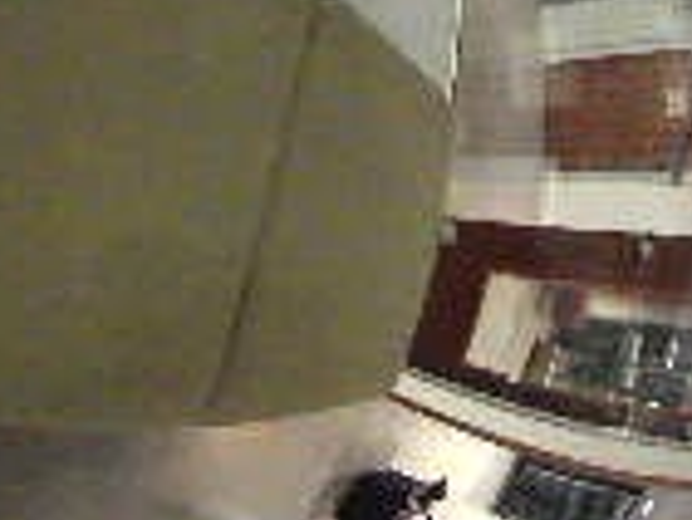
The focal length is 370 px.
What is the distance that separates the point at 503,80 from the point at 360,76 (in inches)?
71.75

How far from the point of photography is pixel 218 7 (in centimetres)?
38.3

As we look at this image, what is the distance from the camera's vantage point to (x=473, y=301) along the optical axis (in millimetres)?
1910

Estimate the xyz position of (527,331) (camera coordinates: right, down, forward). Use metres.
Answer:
(2.047, 0.850, 4.207)

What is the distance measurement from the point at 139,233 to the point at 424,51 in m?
2.439

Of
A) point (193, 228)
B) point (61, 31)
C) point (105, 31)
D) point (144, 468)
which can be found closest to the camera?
point (61, 31)

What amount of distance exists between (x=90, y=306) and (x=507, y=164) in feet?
6.872

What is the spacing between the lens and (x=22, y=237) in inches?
10.71

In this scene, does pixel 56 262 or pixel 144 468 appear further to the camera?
pixel 144 468

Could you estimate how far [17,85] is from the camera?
0.230 metres

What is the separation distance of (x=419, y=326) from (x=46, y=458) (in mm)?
1703

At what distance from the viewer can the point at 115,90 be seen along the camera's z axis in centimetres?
31.1

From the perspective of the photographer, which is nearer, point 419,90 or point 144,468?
point 419,90

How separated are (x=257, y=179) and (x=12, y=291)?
33.5cm

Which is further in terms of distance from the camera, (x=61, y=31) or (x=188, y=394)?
(x=188, y=394)

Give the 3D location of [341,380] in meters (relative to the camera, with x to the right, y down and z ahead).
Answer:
(-0.002, 0.236, 0.751)

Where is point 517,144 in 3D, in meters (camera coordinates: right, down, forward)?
(0.972, -0.574, 1.979)

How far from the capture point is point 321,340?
670 millimetres

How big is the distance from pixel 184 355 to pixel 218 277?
114 mm

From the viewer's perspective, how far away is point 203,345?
1.568 feet

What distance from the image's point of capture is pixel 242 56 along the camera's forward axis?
429 mm

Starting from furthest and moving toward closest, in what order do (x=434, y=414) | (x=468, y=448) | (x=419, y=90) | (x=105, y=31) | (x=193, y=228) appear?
(x=468, y=448) → (x=434, y=414) → (x=419, y=90) → (x=193, y=228) → (x=105, y=31)

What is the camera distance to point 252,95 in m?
0.455
